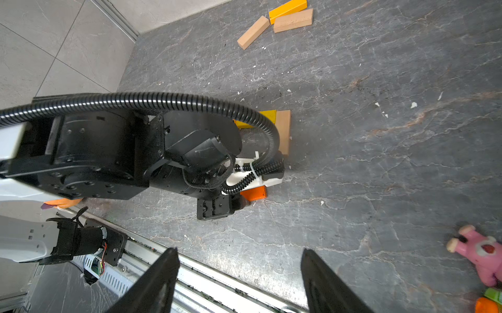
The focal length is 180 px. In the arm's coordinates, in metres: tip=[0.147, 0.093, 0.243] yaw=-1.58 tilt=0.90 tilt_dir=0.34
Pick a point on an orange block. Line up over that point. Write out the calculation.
Orange block: at (260, 194)
Spot straight below the gripper: (298, 237)
Gap right in the picture ≈ -0.060 m
Gap up in the picture ≈ 0.068 m
Picture right, in the arm's axes = (cos(yaw), sin(yaw)) = (cos(-1.58), sin(-1.58)) = (-0.009, -1.000)
Picture up, in the arm's axes = (-sin(yaw), cos(yaw)) = (1.000, -0.009)
Move = gap right · picture right + gap up · picture up = -0.060 · (-0.009, -1.000) + 0.068 · (1.000, -0.009) = (0.069, 0.059) m
New position = tip + move = (0.147, 0.093) + (0.069, 0.059) = (0.216, 0.152) m
Length of the move = √(0.069² + 0.059²) = 0.091 m
Lined up before moving (within 0.02 m)? 0.091 ≥ 0.02, so no
